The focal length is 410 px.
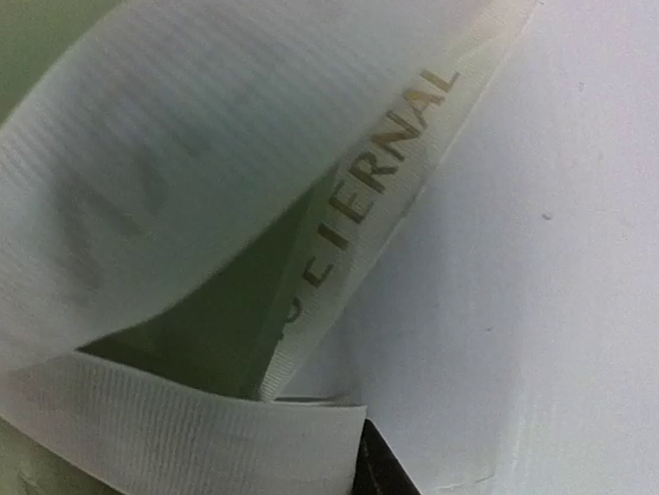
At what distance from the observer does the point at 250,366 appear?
0.096 meters

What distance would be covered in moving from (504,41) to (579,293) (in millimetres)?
66

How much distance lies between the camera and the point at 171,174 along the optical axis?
87 millimetres

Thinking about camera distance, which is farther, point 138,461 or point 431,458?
point 431,458

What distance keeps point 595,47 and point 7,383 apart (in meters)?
0.181

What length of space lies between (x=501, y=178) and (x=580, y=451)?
0.085m

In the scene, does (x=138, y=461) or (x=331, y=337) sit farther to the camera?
(x=331, y=337)

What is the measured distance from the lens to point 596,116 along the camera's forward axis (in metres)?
0.087

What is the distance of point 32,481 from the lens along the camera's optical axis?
8.7 cm

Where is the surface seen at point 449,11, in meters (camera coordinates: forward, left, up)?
(0.086, -0.030, 0.058)

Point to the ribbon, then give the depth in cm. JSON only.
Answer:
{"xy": [171, 186], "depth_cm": 8.7}

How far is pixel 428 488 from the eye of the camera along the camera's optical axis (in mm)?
99

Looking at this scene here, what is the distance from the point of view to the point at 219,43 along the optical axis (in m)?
0.083

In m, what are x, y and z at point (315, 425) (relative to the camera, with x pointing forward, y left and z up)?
(0.078, 0.002, -0.037)

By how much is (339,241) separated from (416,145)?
0.093 feet

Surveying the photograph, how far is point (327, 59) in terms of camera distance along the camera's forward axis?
0.283 ft

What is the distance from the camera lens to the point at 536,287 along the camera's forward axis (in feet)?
0.302
